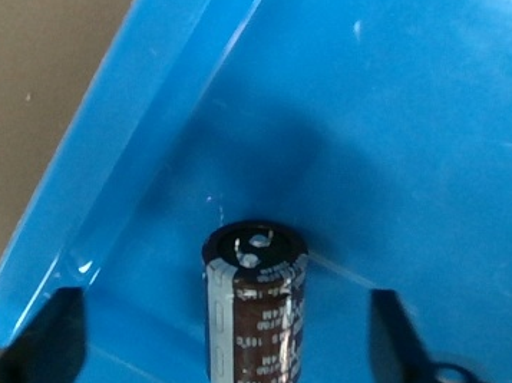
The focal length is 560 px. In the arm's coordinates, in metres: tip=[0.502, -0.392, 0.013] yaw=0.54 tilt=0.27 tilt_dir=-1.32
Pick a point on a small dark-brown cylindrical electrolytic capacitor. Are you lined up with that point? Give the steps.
Small dark-brown cylindrical electrolytic capacitor: pixel (257, 310)
Going straight down, the gripper lands at: (226, 326)
Offset right in the picture ≈ 0.010 m
Offset up in the picture ≈ 0.017 m
Picture right, in the arm's axes = (cos(yaw), sin(yaw)) = (cos(0.54), sin(0.54)) = (0.858, 0.514)
Picture up, in the arm's axes = (-sin(yaw), cos(yaw)) = (-0.514, 0.858)
Move = offset right · picture right + offset up · picture up = 0.010 · (0.858, 0.514) + 0.017 · (-0.514, 0.858) = (0.000, 0.020) m
Goal = tip + move = (0.502, -0.392) + (0.000, 0.020) = (0.502, -0.372) m
Length of the move = √(0.000² + 0.020²) = 0.02000 m
Lined up (within 0.02 m)? 0.02000 ≥ 0.02, so no
